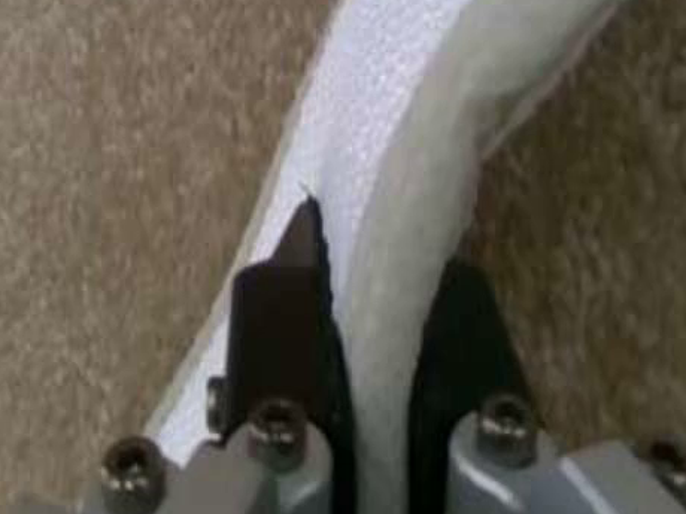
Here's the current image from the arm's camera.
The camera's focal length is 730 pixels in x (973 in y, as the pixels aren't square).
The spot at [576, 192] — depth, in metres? 0.148 metres.
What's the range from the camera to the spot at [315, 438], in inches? 3.7 inches.
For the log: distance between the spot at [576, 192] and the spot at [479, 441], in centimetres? 6.7 centimetres.
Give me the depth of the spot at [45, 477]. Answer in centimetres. 16.0 centimetres.
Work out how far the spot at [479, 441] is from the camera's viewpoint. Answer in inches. 3.7 inches.
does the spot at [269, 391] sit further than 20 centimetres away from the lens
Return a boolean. False
